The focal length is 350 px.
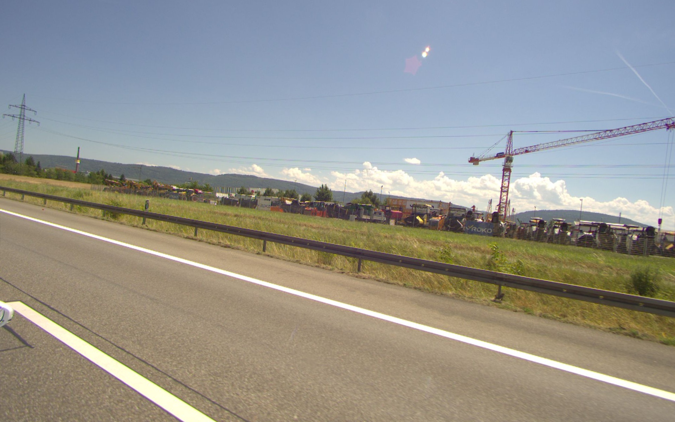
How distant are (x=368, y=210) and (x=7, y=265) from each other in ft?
192

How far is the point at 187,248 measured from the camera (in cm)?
1126

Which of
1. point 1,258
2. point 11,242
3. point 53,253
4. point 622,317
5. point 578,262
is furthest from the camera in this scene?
point 578,262

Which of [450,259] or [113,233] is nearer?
[450,259]

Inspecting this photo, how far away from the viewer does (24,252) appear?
741cm

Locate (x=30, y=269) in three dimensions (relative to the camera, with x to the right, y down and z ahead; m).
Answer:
(-5.28, 0.81, 5.93)

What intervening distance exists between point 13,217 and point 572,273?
2078 cm

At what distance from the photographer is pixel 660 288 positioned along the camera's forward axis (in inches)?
394

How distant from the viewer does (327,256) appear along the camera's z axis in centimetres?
1302

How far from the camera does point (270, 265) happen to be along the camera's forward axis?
9920 mm

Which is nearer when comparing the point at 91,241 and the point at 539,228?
the point at 91,241

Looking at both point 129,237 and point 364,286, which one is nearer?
point 364,286

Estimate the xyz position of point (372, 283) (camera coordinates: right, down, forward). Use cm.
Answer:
(87, 159, 902)

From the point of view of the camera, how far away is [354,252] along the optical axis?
10.8 metres

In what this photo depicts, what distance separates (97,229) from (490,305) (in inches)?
549

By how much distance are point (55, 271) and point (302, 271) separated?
212 inches

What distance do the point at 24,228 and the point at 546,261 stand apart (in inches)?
681

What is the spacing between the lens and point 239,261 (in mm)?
10054

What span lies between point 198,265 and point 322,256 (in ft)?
18.1

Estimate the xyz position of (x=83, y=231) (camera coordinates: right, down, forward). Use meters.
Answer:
(-9.01, 0.37, 12.25)

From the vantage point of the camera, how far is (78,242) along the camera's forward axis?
31.8 feet

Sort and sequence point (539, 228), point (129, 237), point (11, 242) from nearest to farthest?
point (11, 242)
point (129, 237)
point (539, 228)

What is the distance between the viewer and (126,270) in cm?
689
